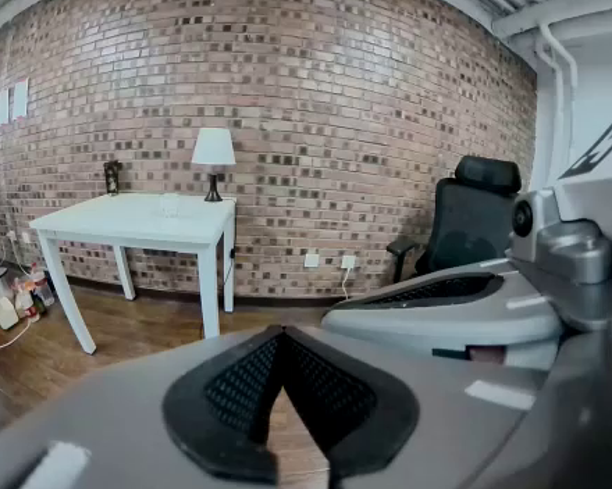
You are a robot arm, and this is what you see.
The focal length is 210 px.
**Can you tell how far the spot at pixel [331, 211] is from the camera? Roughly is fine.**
approx. 1269mm

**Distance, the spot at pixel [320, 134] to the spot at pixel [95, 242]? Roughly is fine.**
approx. 1170mm

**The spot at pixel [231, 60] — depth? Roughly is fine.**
approx. 826mm

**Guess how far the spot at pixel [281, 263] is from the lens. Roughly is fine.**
approx. 1339mm

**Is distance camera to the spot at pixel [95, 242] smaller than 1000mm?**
yep

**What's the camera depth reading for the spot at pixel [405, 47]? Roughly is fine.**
approx. 953mm

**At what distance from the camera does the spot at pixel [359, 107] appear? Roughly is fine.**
approx. 1058mm

